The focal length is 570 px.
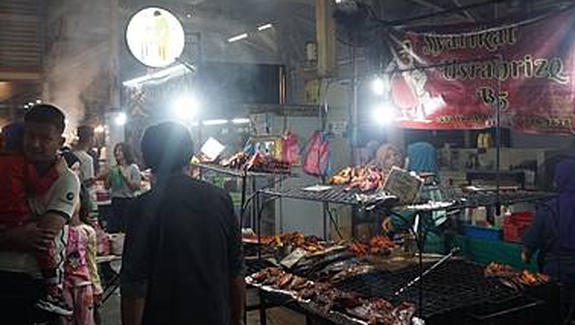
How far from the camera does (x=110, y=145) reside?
1055cm

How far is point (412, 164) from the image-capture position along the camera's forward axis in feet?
26.1

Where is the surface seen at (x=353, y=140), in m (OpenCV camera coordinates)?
(0.74, -0.25, 6.39)

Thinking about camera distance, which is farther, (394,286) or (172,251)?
(394,286)

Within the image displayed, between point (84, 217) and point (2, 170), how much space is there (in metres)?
1.74

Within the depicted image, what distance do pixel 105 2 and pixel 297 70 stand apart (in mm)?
6111

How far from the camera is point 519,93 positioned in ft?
15.8

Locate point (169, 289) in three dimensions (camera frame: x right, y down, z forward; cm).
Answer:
(-55, 59, 270)

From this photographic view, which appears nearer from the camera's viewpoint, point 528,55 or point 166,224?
point 166,224

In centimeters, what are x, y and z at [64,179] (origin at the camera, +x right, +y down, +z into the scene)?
(-133, 10, 339)

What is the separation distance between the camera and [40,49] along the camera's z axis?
1365cm

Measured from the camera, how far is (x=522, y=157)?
10.1 metres

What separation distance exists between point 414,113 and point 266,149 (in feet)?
8.95

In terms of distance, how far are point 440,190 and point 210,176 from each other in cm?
383

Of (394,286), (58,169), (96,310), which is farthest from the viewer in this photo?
(96,310)

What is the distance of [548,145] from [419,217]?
29.5ft

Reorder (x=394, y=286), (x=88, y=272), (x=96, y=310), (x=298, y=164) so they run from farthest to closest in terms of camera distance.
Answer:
(x=298, y=164) > (x=96, y=310) > (x=88, y=272) > (x=394, y=286)

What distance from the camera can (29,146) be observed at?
3.34 m

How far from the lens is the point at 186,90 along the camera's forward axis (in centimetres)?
737

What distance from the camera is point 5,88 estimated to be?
15540 millimetres

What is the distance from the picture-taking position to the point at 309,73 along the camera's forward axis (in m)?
12.8

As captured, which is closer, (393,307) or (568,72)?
(393,307)

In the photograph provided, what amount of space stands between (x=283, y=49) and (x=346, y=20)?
9.07 m
